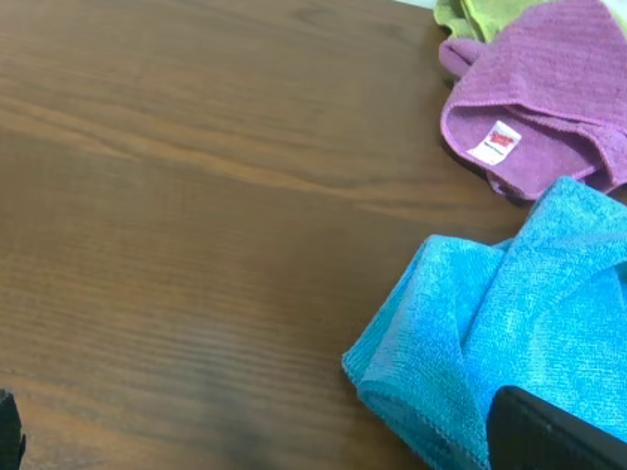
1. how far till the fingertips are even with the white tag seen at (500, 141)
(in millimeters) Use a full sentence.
The forward distance from the fingertips along the approach axis to the white tag seen at (500, 141) is 273mm.
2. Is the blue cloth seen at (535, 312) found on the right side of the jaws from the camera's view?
yep
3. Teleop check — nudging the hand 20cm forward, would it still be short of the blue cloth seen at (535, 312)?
nope
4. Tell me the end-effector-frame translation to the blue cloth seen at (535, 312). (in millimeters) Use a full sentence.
In the gripper's own frame, the offset from the fingertips to the blue cloth seen at (535, 312) is 126mm right, 42mm down and 110mm forward.
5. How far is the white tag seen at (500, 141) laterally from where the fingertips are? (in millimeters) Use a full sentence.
The off-center distance of the white tag seen at (500, 141) from the gripper centerline is 179mm right.
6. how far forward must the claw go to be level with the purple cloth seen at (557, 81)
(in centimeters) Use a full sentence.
For the fingertips to be even with the purple cloth seen at (557, 81), the arm must advance 28.3cm.
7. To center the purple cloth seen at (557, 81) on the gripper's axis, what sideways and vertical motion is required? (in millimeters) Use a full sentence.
The sideways and vertical offset from the gripper's axis to the purple cloth seen at (557, 81) is 215mm right and 39mm up.
